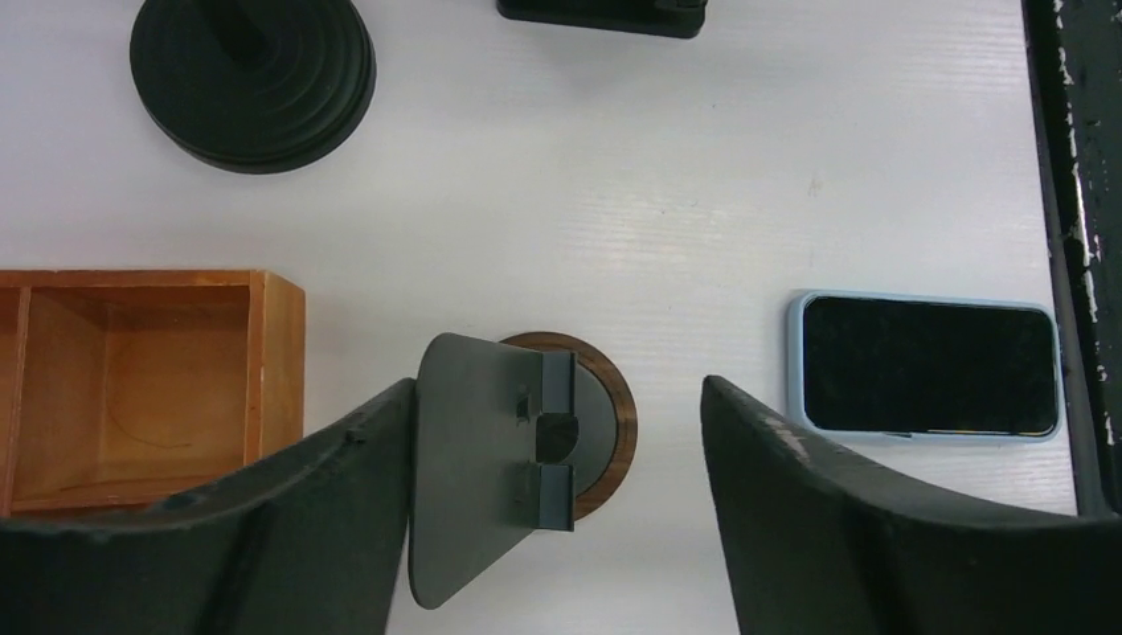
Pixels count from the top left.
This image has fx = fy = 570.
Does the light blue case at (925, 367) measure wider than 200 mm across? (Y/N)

N.

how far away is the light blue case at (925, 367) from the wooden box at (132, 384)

389 mm.

